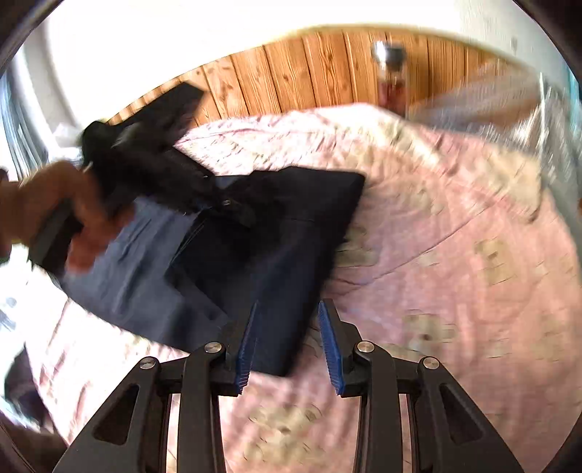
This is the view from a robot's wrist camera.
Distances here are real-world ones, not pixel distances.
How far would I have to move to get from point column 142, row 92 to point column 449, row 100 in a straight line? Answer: 103.8 centimeters.
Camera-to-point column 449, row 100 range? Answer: 33.6 centimeters.
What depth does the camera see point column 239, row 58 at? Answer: 44.5 centimeters.
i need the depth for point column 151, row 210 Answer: 47.1 centimeters.
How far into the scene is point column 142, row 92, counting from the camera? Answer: 59.1 centimeters.
